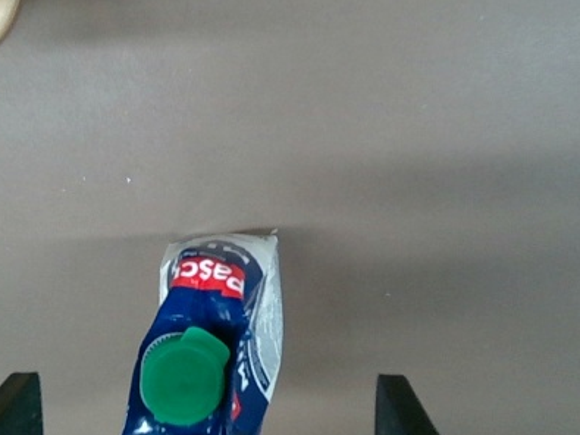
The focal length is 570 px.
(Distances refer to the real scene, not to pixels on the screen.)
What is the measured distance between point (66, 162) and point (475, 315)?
0.304 metres

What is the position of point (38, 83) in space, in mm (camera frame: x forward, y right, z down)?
(365, -168, -90)

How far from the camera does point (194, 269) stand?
23.3 centimetres

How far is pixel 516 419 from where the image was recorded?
432 millimetres

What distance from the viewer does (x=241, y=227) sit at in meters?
0.392

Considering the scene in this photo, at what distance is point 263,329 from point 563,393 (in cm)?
24.6

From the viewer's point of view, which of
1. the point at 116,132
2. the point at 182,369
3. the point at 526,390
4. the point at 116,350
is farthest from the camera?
the point at 526,390

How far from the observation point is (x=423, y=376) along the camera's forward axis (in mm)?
421

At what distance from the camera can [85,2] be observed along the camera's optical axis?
1.177ft

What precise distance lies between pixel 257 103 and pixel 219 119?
2.8 cm

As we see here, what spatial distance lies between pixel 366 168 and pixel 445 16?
4.44 inches

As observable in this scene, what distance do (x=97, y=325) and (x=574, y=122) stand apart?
0.358 m

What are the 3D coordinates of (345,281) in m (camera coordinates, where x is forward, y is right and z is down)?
(0.405, 0.038, 0.044)

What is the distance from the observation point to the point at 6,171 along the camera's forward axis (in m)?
0.372

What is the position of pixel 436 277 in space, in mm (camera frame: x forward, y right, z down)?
(410, 102, 41)

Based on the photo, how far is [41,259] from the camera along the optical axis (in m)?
0.384

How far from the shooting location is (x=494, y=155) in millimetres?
399

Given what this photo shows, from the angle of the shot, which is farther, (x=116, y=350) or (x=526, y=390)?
(x=526, y=390)

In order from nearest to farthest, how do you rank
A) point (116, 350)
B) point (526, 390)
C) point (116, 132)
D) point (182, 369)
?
point (182, 369), point (116, 132), point (116, 350), point (526, 390)

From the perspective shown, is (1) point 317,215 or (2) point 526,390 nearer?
(1) point 317,215

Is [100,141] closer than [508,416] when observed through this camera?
Yes

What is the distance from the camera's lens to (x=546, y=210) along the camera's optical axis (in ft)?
1.340

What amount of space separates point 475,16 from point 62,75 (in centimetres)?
27.8
